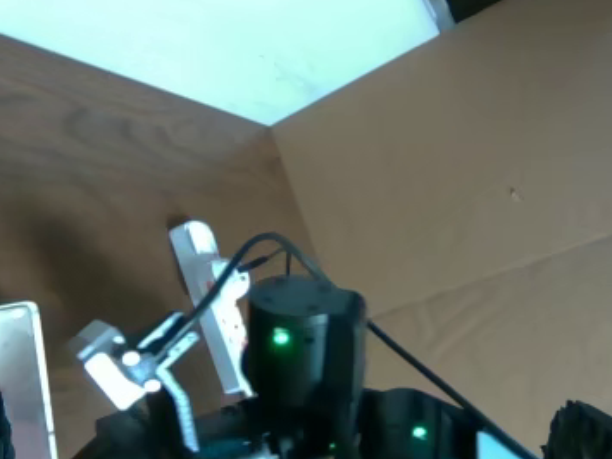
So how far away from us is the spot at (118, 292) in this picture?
21.4 inches

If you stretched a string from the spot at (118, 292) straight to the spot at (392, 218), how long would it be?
22.1 inches

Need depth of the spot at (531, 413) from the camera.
35.2 inches

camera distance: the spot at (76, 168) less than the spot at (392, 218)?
yes

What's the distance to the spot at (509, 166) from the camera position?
35.7 inches

